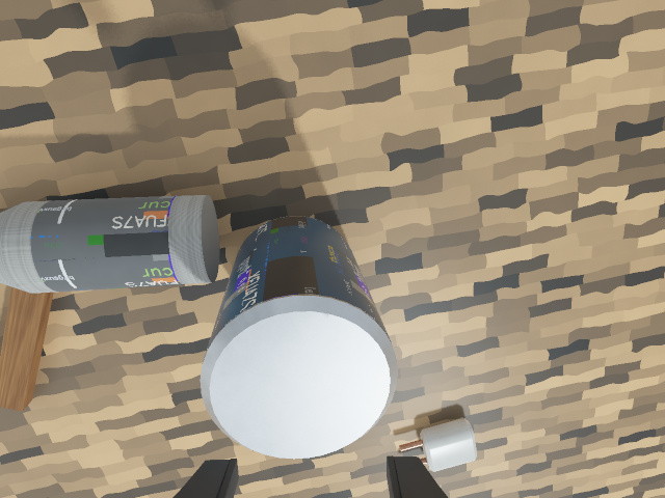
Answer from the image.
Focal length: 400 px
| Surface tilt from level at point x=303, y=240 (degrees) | 90 degrees |
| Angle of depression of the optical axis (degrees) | 69 degrees |
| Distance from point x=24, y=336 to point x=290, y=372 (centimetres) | 18.8 centimeters |
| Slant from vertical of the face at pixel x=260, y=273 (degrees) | 0 degrees |
